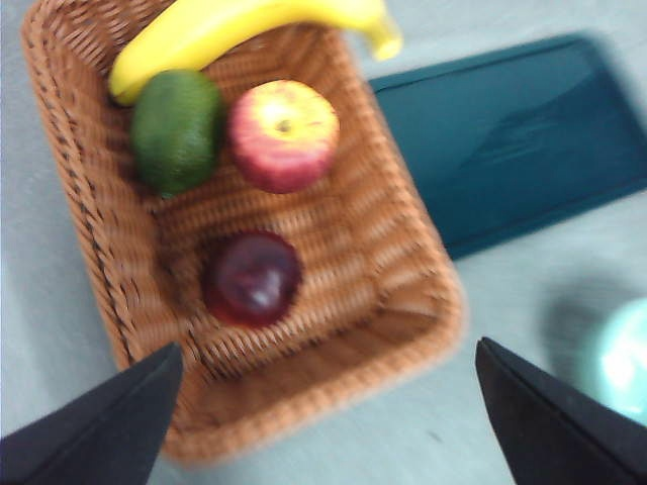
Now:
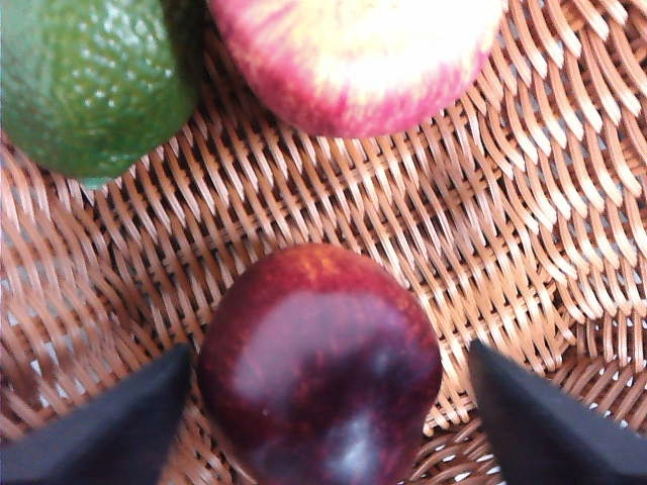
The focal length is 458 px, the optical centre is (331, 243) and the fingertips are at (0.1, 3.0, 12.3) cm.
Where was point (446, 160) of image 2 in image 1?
[324, 215]
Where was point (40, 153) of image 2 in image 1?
[152, 179]
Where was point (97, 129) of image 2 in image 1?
[178, 172]
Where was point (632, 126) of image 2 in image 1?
[395, 197]
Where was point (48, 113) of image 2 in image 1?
[162, 163]
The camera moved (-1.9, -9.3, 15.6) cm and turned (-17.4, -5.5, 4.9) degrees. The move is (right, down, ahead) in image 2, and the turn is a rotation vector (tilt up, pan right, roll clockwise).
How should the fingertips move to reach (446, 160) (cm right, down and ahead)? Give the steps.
In image 1: (324, 215)
Lens distortion: small
Corrected for the turn = (324, 215) rotated by (17.4, 5.5, -4.9) degrees = (361, 67)
Disparity in y = 67 - 160 = -93 px
Pixels from centre = 67 - 243 = -176 px
Depth = (focal length · move down - pixels from centre · move ahead) / disparity = (458 · (-9.3) - (-176) · 15.6) / (-93) = (-4259.4 - (-2745.6)) / (-93) = -1513.8 / (-93) = 16.3 cm
Right of the camera = (x - centre x) · depth / focal length = (446 - 331) · 16.3 / 458 = 4.1 cm
Down from the camera = (y - centre y) · depth / focal length = (160 - 243) · 16.3 / 458 = -3.0 cm
Offset = (right, down, depth) - fingertips = (4.1, -3.0, 16.3) - (0.1, 3.0, 12.3) = (4.0, -6.0, 4.0) cm
Between the fingers? no
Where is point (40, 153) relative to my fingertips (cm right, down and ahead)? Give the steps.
In image 1: (152, 179)
Lens distortion: small
Corrected for the turn = (152, 179) rotated by (17.4, 5.5, -4.9) degrees = (177, 46)
Disparity in x = 177 - 40 = 137 px
Pixels from centre = 177 - 331 = -154 px
Depth = (focal length · move right - pixels from centre · move ahead) / disparity = (458 · (-1.9) - (-154) · 15.6) / 137 = (-870.2 - (-2402.4)) / 137 = 1532.2 / 137 = 11.2 cm
Right of the camera = (x - centre x) · depth / focal length = (40 - 331) · 11.2 / 458 = -7.1 cm
Down from the camera = (y - centre y) · depth / focal length = (153 - 243) · 11.2 / 458 = -2.2 cm
Offset = (right, down, depth) - fingertips = (-7.1, -2.2, 11.2) - (0.1, 3.0, 12.3) = (-7.2, -5.2, -1.1) cm
Between the fingers? no
